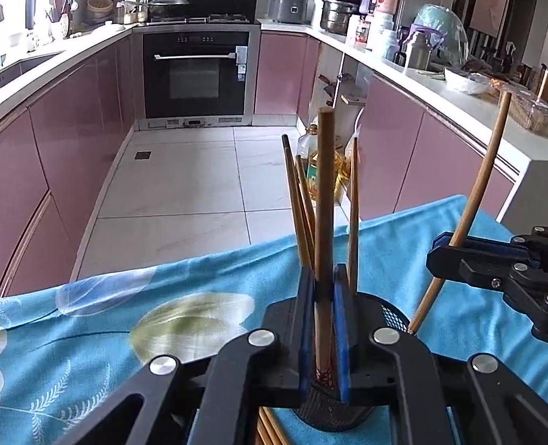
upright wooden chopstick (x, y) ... column 324, row 196
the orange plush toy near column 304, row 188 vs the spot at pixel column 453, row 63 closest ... no orange plush toy visible
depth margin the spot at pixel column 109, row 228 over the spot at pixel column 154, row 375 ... 4.5 feet
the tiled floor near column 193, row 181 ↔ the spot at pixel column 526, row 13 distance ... 14.7 feet
